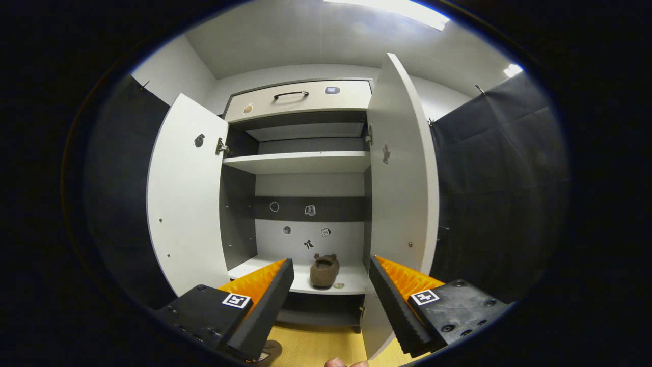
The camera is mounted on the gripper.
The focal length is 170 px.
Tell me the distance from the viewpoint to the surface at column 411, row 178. That's 7.5 inches.
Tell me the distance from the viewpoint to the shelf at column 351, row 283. That's 17.6 inches.
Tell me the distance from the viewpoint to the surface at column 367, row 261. That's 22.0 inches.
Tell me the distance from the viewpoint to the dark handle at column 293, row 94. That's 16.9 inches.
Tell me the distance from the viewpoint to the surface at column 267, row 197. That's 28.6 inches.
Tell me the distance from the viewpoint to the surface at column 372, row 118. That's 15.3 inches.
